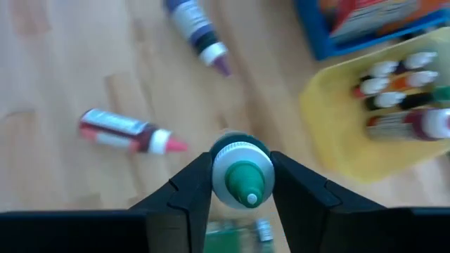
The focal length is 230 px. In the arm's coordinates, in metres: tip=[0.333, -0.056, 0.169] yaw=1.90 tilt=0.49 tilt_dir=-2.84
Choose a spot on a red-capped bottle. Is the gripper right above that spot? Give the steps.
Red-capped bottle: at (114, 130)
Spot straight below the gripper: (245, 165)
Error right in the picture: about -0.126 m
Error up in the picture: about 0.033 m
Picture right, in the arm's axes = (cos(yaw), sin(yaw)) = (cos(1.90), sin(1.90)) = (-0.323, 0.946)
Picture up, in the arm's axes = (-sin(yaw), cos(yaw)) = (-0.946, -0.323)
Move = error right * picture right + error up * picture up = -0.126 * (-0.323, 0.946) + 0.033 * (-0.946, -0.323) = (0.009, -0.130) m
New position = tip + move = (0.333, -0.056) + (0.009, -0.130) = (0.342, -0.186) m
Distance to move = sqrt(0.009^2 + (-0.130)^2) = 0.130 m
Lined up (within 0.02 m)? 0.130 >= 0.02, so no
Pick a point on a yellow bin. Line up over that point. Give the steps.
Yellow bin: at (366, 159)
Spot straight below the gripper: (245, 165)
Error right in the picture: about 0.182 m
Error up in the picture: about 0.001 m
Picture right, in the arm's axes = (cos(yaw), sin(yaw)) = (cos(1.90), sin(1.90)) = (-0.323, 0.946)
Picture up, in the arm's axes = (-sin(yaw), cos(yaw)) = (-0.946, -0.323)
Move = error right * picture right + error up * picture up = 0.182 * (-0.323, 0.946) + 0.001 * (-0.946, -0.323) = (-0.060, 0.172) m
New position = tip + move = (0.333, -0.056) + (-0.060, 0.172) = (0.273, 0.116) m
Distance to move = sqrt((-0.060)^2 + 0.172^2) = 0.182 m
Lined up already (within 0.02 m)? 0.182 >= 0.02, so no
